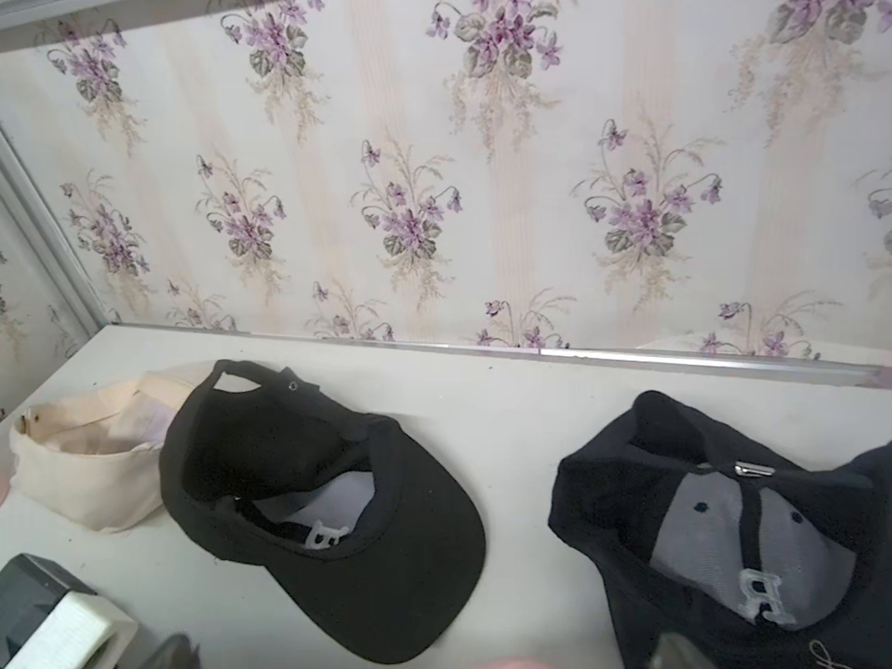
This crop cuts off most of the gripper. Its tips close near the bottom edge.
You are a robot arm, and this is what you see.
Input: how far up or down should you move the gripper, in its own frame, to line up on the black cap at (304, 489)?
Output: down: 9.5 inches
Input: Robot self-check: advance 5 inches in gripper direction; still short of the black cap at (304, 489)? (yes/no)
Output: yes
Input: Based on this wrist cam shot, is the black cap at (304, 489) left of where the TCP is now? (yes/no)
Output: yes
